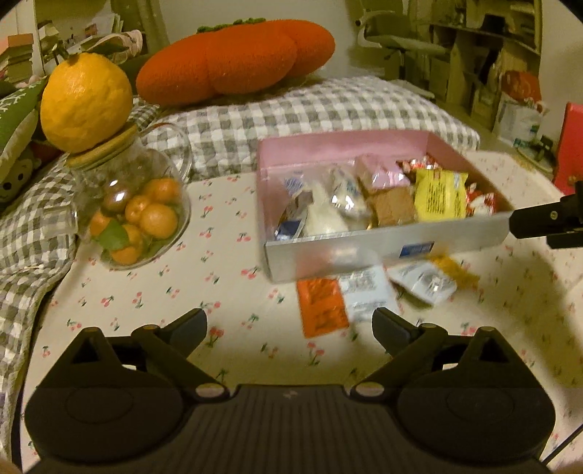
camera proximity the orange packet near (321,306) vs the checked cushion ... the orange packet
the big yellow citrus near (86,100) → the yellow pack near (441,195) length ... 0.323 m
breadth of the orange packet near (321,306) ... 0.033 m
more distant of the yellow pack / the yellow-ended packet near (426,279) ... the yellow pack
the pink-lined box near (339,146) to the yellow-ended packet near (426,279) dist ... 0.226 m
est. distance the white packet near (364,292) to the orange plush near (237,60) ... 0.324 m
